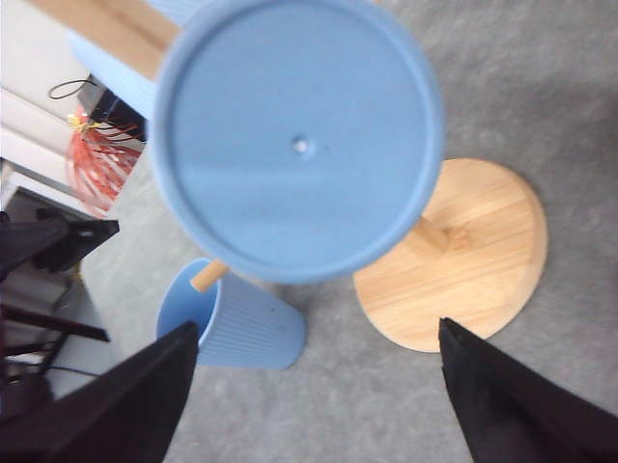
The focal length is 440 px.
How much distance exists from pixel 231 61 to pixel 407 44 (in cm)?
5.9

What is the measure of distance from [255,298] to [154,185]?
505 mm

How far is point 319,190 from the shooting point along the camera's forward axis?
157 millimetres

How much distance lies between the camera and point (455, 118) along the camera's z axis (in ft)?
1.23

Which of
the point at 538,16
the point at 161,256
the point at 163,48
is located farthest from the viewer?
the point at 161,256

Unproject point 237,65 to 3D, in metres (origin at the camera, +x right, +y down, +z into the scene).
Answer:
(-0.026, -0.054, 0.143)

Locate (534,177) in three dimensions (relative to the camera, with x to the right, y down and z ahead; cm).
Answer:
(15.1, -3.6, 30.5)

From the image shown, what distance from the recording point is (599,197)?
0.27 m

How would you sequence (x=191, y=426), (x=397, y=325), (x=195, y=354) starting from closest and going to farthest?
(x=195, y=354) → (x=397, y=325) → (x=191, y=426)

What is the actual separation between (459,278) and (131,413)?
250mm

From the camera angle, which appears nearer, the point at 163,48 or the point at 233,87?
the point at 233,87

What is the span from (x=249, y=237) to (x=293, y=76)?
5.8 cm

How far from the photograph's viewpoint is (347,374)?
1.136ft

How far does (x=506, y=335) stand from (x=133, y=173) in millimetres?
787

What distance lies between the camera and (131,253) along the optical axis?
72.3 cm

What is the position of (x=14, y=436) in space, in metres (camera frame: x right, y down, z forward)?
(-0.049, 0.033, 0.070)

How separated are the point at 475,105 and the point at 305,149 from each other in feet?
0.86

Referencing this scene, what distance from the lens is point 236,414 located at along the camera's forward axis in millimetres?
412

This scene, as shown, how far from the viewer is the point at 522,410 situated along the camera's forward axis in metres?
0.08

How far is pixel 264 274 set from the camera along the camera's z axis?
158 millimetres

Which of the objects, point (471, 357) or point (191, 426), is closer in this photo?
point (471, 357)

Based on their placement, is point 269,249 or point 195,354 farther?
point 269,249

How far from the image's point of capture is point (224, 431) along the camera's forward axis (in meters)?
0.41
